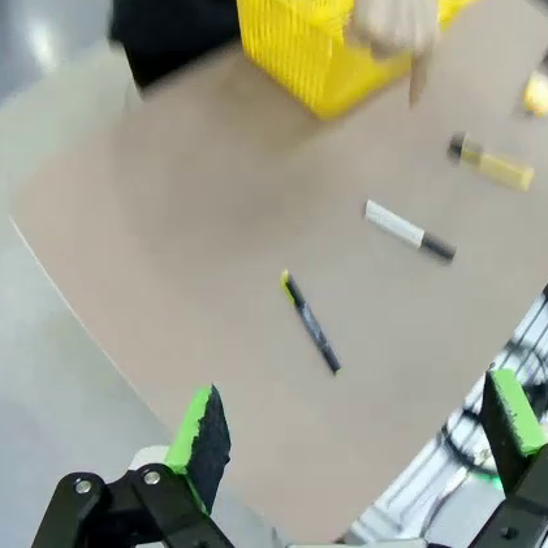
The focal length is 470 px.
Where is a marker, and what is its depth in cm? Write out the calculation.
Position in the image: (376, 215)
Endpoints: (366, 208), (452, 257)
Size in pixels = sqrt((452 - 366)**2 + (257 - 208)**2) = 99 px
Real size ~ 13.3 cm
Depth = focal length * real size / size in pixels = 470 * 13.3 / 99 = 63.1 cm
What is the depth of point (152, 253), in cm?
53.9
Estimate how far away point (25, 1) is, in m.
1.82
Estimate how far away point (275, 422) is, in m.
0.49
